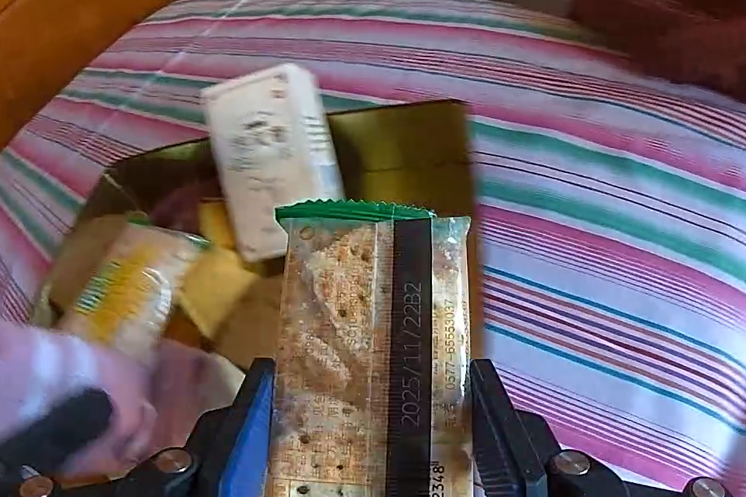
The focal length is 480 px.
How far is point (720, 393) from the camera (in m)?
0.17
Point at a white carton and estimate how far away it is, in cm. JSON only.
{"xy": [271, 140], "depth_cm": 23.3}
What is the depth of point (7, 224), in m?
0.43
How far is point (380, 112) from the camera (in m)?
0.27
